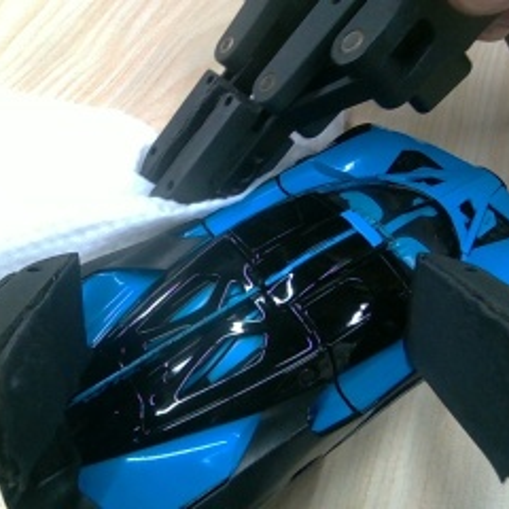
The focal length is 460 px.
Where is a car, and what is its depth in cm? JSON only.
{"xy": [247, 310], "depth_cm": 9.3}
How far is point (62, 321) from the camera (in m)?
0.076
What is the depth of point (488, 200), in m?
0.110
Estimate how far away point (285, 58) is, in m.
0.103
